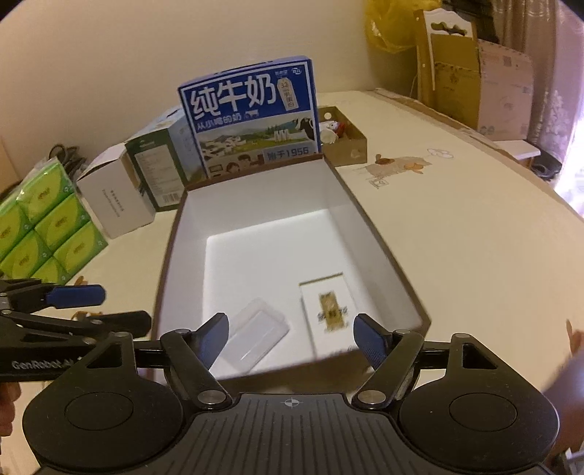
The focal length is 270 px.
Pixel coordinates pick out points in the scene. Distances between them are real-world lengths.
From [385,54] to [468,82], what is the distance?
1.857 ft

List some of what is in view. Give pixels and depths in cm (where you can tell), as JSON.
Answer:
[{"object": "white-lined box", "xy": [379, 251], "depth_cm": 28.0}, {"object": "gold label", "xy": [330, 311], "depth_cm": 31.3}, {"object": "blue milk carton", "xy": [252, 117], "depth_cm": 42.1}, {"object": "clear plastic case", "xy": [257, 334]}]

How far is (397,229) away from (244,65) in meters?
1.025

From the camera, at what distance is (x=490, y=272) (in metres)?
0.349

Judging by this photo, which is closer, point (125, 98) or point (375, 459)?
point (375, 459)

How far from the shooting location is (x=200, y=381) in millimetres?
63

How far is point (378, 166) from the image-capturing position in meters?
0.613

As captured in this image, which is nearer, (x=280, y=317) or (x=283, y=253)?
(x=280, y=317)

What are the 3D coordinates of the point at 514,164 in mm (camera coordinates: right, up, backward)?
(647, 257, -562)

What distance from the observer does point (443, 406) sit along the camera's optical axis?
49 mm

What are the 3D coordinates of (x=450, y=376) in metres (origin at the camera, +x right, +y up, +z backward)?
(0.044, -0.034, -0.060)

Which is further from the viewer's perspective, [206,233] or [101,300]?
[206,233]

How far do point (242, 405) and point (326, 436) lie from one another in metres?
0.020

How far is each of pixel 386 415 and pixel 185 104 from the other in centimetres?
48.8

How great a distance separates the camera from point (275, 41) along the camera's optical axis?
938mm

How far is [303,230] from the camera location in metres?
0.480

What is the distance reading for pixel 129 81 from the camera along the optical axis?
2.819 feet

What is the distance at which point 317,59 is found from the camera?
1035mm
